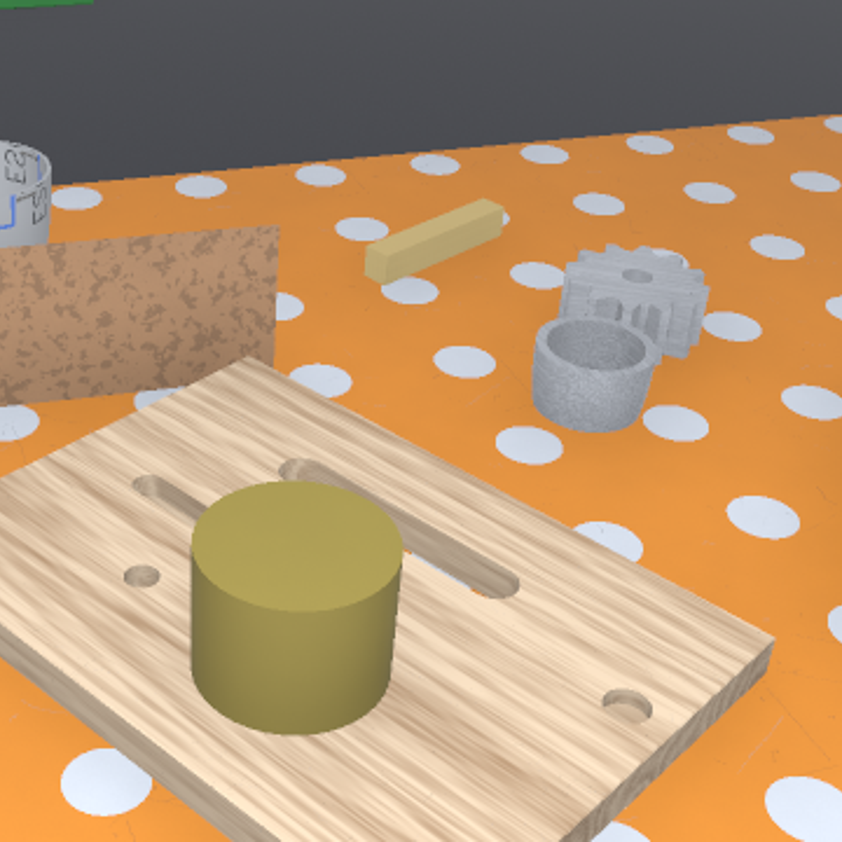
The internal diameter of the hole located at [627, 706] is 0.5 inches.
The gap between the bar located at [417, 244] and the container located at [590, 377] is 3.4 inches.
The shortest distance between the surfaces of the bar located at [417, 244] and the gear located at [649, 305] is 2.3 inches.
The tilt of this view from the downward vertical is 57°.
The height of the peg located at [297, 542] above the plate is 1.6 inches.
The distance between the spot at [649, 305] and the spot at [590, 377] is 2.4 inches.
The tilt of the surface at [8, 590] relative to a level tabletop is 0°.
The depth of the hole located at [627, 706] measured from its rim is 0.2 inches.
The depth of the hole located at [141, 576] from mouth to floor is 0.3 inches.
